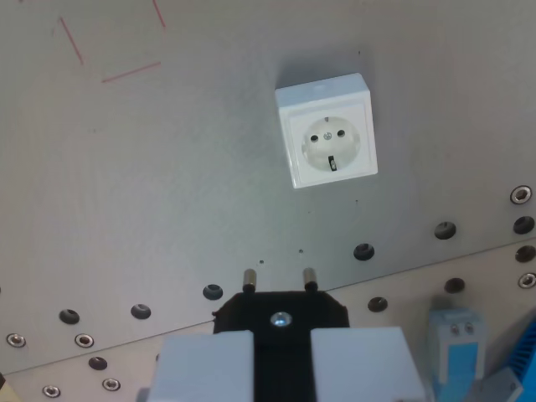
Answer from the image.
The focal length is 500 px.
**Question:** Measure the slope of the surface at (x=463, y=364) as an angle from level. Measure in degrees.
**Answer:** 2

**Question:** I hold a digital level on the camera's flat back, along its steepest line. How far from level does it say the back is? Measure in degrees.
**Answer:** 27

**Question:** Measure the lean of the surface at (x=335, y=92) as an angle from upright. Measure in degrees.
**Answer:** 2

